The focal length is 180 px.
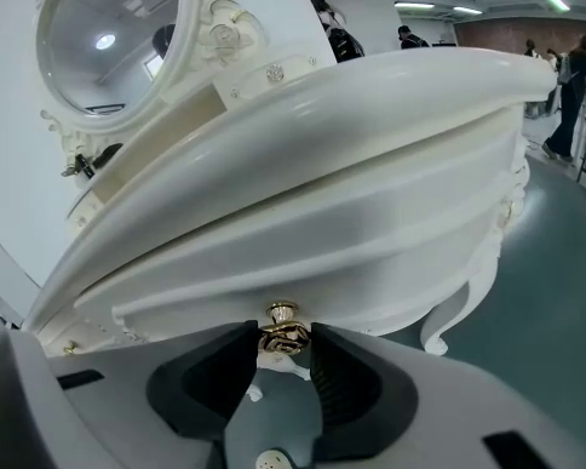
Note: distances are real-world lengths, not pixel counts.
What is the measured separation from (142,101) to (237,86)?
0.29 meters

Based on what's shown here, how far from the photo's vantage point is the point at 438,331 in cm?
36.8

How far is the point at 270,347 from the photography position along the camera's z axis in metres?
0.10

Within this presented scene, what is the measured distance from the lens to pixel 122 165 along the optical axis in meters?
0.29

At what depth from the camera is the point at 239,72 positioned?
0.669ft

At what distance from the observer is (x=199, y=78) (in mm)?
297

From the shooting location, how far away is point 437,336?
0.39 metres

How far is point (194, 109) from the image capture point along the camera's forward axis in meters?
0.27

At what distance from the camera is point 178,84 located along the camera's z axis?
292 millimetres

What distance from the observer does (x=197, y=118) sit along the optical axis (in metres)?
0.29

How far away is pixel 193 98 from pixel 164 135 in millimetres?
106

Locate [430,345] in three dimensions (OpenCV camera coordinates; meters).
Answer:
(0.400, 0.322, 0.413)

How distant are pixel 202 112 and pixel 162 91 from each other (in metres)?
0.15

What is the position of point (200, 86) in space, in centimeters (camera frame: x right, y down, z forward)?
(-15.1, -24.4, 22.9)

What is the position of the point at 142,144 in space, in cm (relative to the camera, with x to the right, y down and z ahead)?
(-30.5, -18.2, 28.0)
